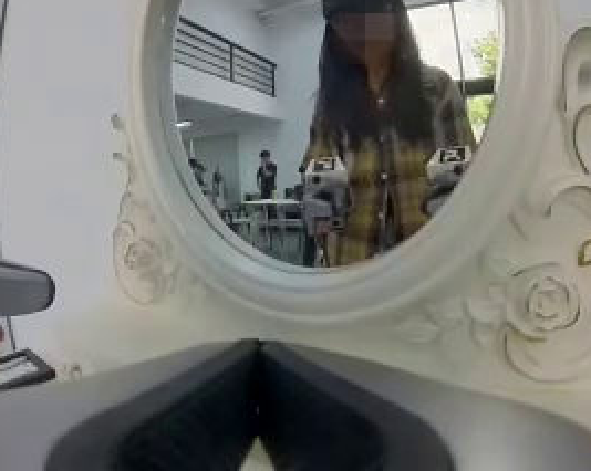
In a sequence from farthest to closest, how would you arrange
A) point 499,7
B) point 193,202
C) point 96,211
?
point 96,211 > point 193,202 > point 499,7

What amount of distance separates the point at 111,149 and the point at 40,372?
0.387 meters

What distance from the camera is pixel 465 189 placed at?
0.281m

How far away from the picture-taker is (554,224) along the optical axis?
0.819 ft

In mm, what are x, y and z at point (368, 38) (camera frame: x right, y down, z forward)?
(85, -215, 327)

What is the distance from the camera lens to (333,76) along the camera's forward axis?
1.166 feet

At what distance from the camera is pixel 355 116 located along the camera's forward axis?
13.83 inches

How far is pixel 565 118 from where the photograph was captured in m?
0.227

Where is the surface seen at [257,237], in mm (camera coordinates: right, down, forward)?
(-48, 3, 426)

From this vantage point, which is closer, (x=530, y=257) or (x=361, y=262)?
(x=530, y=257)

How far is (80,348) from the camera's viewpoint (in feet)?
1.283

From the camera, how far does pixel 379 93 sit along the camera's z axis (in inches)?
13.15

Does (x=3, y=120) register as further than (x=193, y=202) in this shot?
Yes

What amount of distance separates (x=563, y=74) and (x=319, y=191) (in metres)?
0.268

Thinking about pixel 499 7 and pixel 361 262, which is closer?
pixel 499 7

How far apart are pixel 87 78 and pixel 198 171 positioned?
1.102 feet

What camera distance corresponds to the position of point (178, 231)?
43.2cm

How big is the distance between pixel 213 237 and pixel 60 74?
58.2cm

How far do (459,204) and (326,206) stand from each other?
14.8 cm

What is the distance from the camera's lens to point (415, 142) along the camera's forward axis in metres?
0.322

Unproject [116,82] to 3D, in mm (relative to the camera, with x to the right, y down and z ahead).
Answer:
(-297, -247, 467)

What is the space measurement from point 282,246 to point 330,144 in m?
0.136

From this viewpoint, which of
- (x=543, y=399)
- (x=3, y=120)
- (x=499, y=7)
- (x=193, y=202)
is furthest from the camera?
(x=3, y=120)
